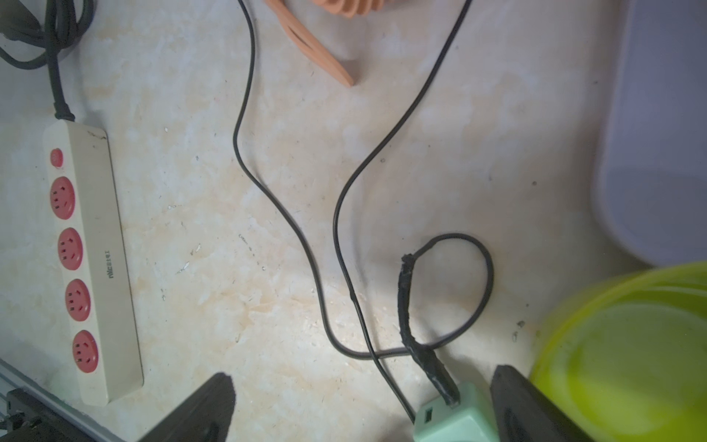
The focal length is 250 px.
Is the yellow-green bowl at (626, 352) found on the right side of the jaws from the camera's view?
yes
Forward distance along the gripper's pointing direction, fingertips to the taped black lead at (404, 302)?
It's 4.3 cm.
find the forward offset of the green plug block at (452, 418) from the fingertips along the tool axis
Approx. 1.2 cm.
